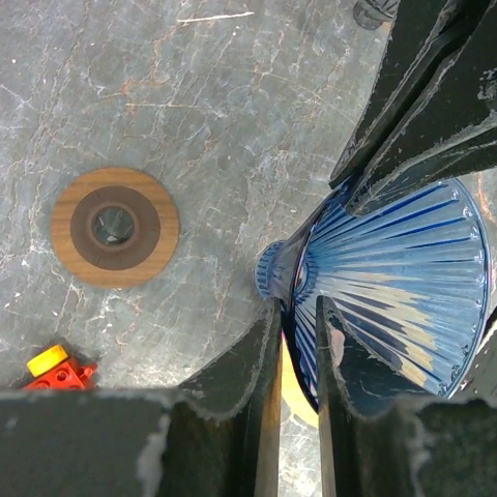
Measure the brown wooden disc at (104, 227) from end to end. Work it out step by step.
Real size ~ 9.9 cm
Opposite edges: (51, 227), (178, 227)
Size in pixels = 178 - 51 = 127 px
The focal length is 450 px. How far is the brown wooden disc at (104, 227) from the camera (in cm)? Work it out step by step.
Distance from the camera = focal length * real size / size in pixels = 450 * 9.9 / 127 = 35.1 cm
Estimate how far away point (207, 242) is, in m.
0.40
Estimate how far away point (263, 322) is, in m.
0.12
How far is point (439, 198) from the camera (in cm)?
16.2
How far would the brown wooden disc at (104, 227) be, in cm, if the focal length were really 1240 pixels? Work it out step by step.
Distance from the camera = focal length * real size / size in pixels = 1240 * 9.9 / 127 = 96.7 cm
